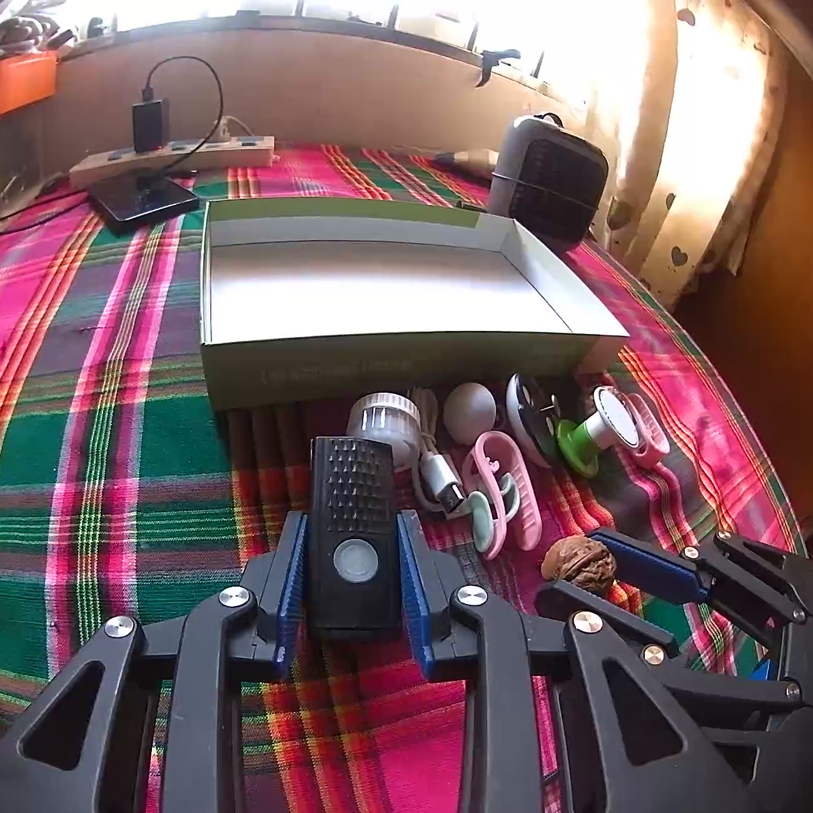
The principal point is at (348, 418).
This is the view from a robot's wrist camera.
### Give the position of the black flashlight in the camera frame (x forward, y left, z up), in millimetres.
[118, -1, -21]

### Where would the power strip be in the camera's coordinate system (x forward, y left, z up)? Give x, y, z in millimetres.
[345, 123, 303]

